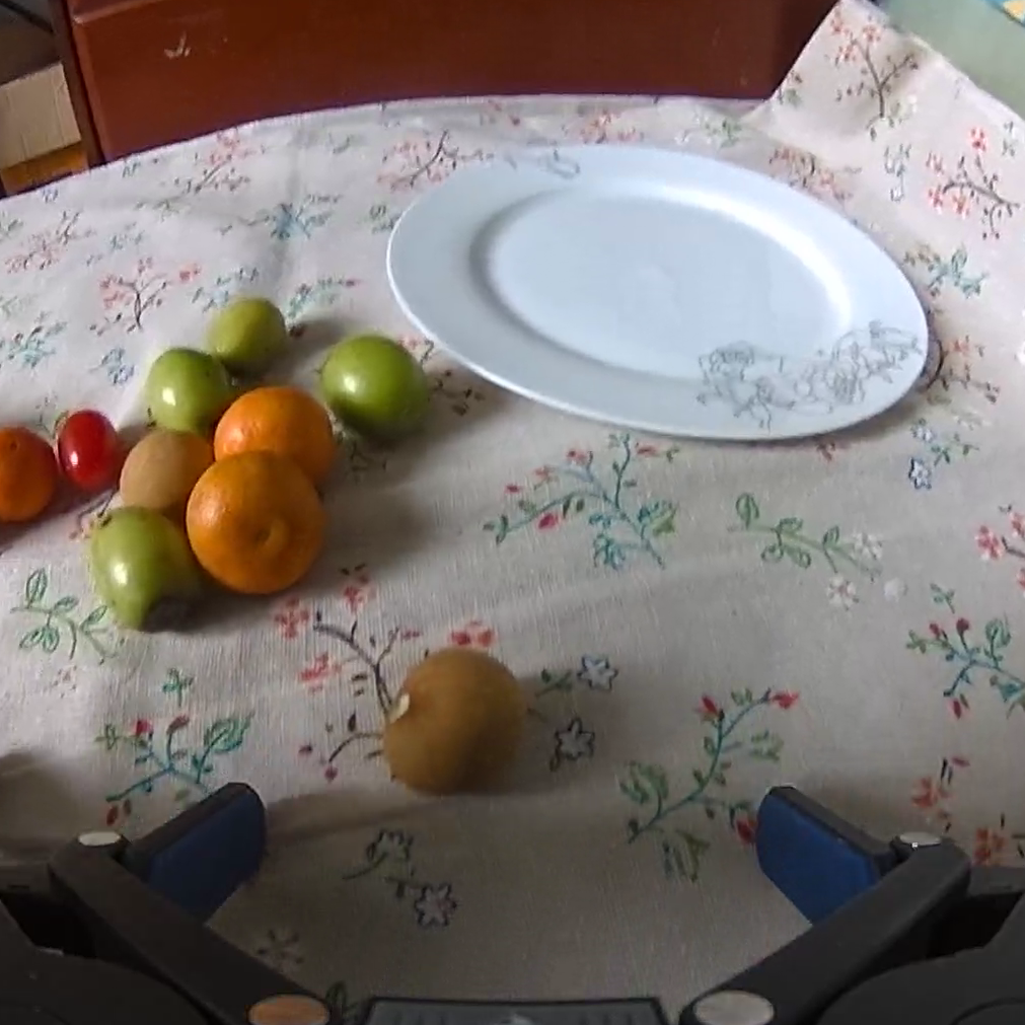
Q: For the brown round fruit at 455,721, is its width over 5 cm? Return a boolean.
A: false
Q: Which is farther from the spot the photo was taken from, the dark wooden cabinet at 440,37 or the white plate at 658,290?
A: dark wooden cabinet
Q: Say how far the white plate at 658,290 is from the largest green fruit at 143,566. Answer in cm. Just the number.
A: 20.1
